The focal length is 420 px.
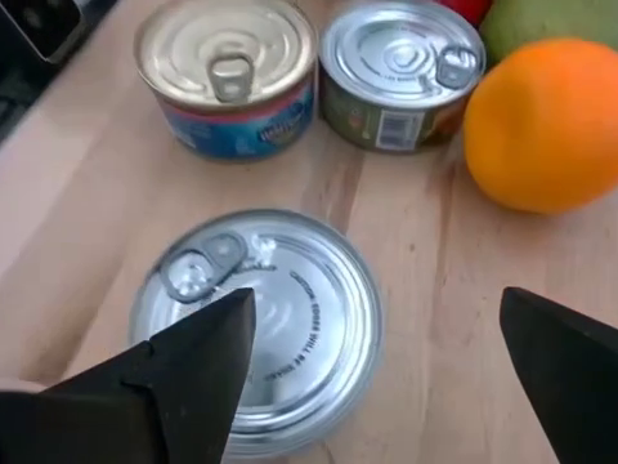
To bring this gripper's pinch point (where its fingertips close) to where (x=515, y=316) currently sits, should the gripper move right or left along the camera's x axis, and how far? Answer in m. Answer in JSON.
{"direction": "right", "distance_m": 0.030}

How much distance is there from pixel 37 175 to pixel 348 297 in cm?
17.5

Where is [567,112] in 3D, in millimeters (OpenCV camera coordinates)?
(99, -46, 153)

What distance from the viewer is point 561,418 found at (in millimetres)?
78

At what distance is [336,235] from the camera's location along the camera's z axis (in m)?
0.16

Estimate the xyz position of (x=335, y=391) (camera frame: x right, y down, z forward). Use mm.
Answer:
(9, 53, 139)

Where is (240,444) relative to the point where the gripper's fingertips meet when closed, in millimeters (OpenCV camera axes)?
(-40, 49, 27)

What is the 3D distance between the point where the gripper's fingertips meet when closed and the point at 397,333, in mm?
74

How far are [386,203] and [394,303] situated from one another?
52 mm

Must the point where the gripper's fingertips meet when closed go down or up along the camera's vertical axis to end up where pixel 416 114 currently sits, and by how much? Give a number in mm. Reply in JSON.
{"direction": "up", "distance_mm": 75}

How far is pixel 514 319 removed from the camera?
0.311ft

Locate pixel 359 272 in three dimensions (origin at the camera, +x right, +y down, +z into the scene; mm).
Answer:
(19, 15, 156)

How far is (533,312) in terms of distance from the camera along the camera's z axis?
8.6 centimetres

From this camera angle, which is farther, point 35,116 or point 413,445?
point 35,116

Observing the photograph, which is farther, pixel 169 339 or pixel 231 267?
pixel 231 267

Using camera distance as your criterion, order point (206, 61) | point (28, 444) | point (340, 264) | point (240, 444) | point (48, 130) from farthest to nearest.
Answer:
1. point (48, 130)
2. point (206, 61)
3. point (340, 264)
4. point (240, 444)
5. point (28, 444)

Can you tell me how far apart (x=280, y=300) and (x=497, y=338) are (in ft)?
0.32

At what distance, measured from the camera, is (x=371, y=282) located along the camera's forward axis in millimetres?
154

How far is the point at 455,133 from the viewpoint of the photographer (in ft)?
0.73

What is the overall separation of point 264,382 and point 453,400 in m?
0.08

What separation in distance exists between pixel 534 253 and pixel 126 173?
0.21m

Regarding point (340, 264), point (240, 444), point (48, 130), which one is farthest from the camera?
point (48, 130)

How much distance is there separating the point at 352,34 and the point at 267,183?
8.9cm

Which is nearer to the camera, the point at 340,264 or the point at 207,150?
the point at 340,264

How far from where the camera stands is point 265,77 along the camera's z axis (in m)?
0.19

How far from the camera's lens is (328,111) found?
21.9 cm

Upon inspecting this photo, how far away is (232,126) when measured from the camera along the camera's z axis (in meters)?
0.19
